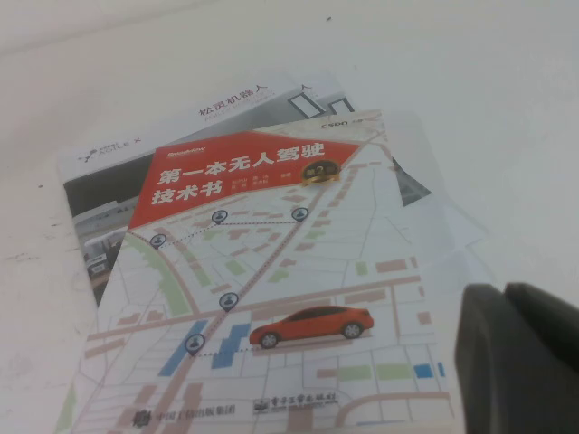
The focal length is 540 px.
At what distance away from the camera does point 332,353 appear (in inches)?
9.79

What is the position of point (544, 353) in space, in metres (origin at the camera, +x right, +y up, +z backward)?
(0.040, -0.020, -0.084)

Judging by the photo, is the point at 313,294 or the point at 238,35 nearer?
the point at 313,294

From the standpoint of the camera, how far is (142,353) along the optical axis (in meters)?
0.274

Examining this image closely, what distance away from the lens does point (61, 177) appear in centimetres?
46.4

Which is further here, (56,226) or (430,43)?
(430,43)

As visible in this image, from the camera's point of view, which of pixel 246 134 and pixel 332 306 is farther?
pixel 246 134

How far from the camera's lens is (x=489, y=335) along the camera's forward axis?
3.59 inches

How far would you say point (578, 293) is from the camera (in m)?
0.267

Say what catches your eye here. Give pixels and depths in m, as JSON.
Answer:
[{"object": "red-and-white map book", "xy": [262, 298], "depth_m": 0.283}]

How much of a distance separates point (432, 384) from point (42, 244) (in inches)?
11.64

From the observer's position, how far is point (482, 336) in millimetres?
97

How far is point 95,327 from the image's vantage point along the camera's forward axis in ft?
0.972

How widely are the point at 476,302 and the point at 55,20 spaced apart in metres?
0.790

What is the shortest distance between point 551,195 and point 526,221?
27mm

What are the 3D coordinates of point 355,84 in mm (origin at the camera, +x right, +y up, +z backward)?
(64, 120, -474)

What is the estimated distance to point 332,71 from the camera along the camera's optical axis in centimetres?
50.3

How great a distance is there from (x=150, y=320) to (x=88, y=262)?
9.9 cm
